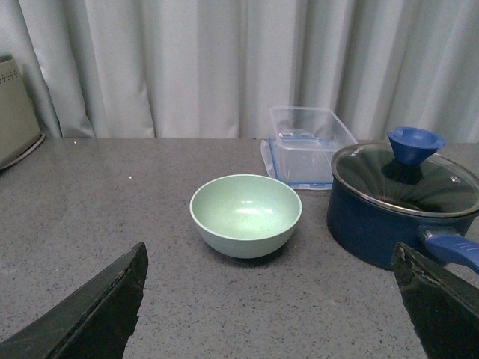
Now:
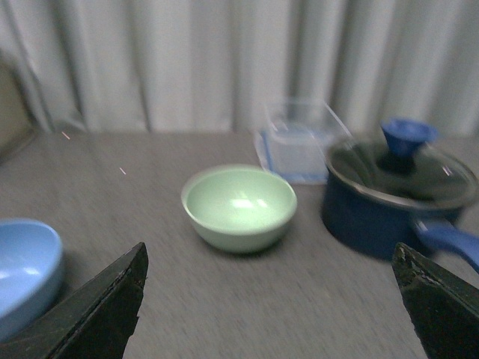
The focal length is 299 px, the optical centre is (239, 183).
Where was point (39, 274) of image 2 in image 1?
hidden
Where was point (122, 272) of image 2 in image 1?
on the gripper
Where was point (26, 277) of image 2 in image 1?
hidden
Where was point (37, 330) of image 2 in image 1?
on the gripper
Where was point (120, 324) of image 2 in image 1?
on the gripper
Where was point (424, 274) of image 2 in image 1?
on the gripper
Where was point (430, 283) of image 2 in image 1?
on the gripper
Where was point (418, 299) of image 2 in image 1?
on the gripper
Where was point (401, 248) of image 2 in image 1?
on the gripper
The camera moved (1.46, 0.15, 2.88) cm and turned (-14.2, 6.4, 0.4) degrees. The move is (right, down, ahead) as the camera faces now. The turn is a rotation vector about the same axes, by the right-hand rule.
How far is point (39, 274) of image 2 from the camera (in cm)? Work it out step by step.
Match in image 1: hidden, so can't triangulate
Depth by eye ≈ 34.3 cm
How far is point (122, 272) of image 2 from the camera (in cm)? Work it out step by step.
Match in image 1: it moves with the camera, so can't triangulate
Depth by eye ≈ 8.2 cm
